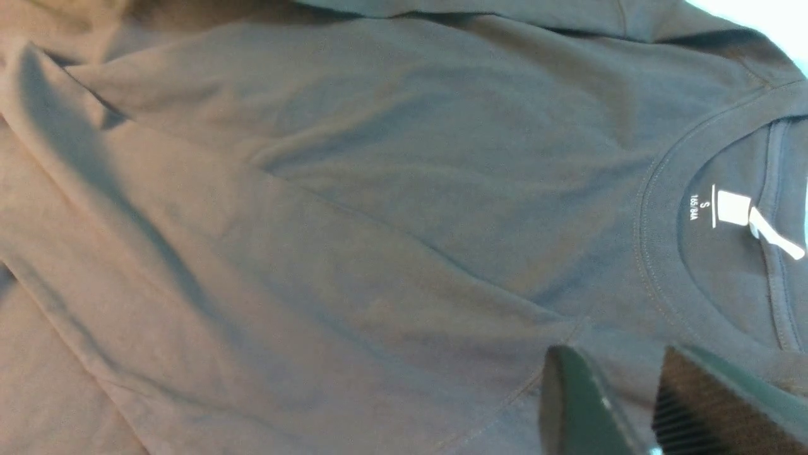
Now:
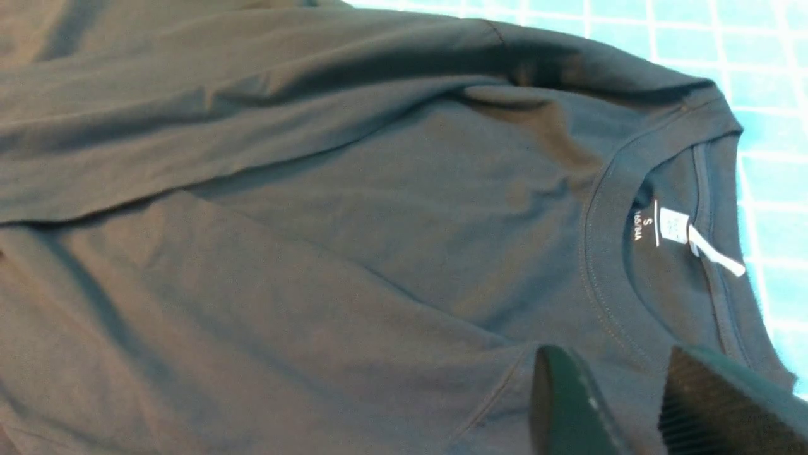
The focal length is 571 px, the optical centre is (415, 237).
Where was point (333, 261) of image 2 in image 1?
[392, 236]
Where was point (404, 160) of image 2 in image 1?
[461, 138]
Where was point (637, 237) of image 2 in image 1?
[693, 218]
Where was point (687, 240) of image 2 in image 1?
[747, 222]
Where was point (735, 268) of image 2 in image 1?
[795, 251]
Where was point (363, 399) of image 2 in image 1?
[420, 366]
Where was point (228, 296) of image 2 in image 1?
[294, 266]
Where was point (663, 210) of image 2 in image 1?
[721, 193]
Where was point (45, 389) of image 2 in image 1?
[132, 347]
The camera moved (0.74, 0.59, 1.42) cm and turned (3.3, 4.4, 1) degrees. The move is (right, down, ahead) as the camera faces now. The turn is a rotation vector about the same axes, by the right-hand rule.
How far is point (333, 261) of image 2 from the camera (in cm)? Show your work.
Same point in image 1: (392, 236)
Lens distortion: small
Without the rotation = (392, 236) rotated by (-3.3, -4.4, -1) degrees = (348, 270)
Disparity in x = 348 - 333 = 15 px
Pixels from centre = 348 - 415 = -67 px
Depth = (focal length * move right - pixels from centre * move ahead) / disparity = (571 * 0.74 - (-67) * 1.42) / 15 = (422.54 - (-95.14)) / 15 = 517.68 / 15 = 34.5 cm
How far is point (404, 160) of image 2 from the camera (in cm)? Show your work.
Same point in image 1: (461, 138)
Lens distortion: small
Without the rotation = (461, 138) rotated by (-3.3, -4.4, -1) degrees = (415, 171)
Disparity in x = 415 - 404 = 11 px
Pixels from centre = 415 - 415 = 0 px
Depth = (focal length * move right - pixels from centre * move ahead) / disparity = (571 * 0.74 - 0 * 1.42) / 11 = (422.54 - 0) / 11 = 422.54 / 11 = 38.4 cm
